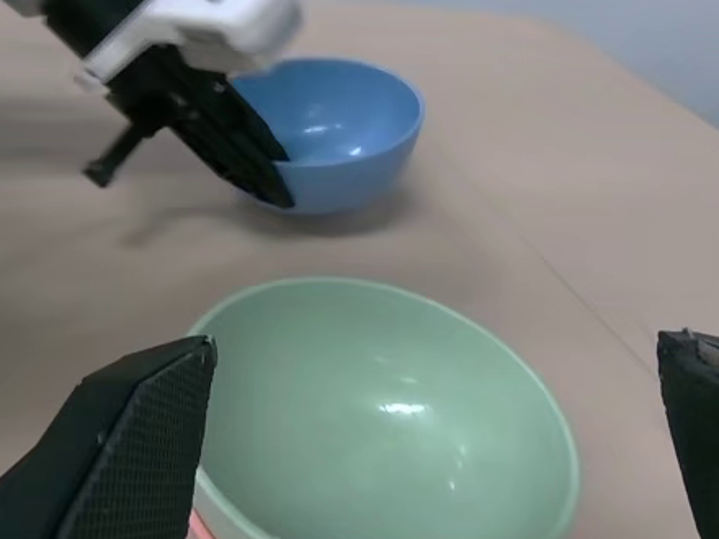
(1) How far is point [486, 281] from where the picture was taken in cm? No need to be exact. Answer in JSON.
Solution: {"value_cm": 38}
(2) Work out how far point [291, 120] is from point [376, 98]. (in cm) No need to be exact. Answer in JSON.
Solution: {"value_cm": 6}
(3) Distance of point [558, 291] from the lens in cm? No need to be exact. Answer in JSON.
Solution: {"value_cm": 39}
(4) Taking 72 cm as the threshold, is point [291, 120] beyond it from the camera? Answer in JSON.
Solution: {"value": false}
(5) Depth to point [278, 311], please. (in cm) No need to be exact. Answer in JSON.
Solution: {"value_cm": 26}
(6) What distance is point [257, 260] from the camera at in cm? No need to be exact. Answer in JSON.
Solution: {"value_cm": 35}
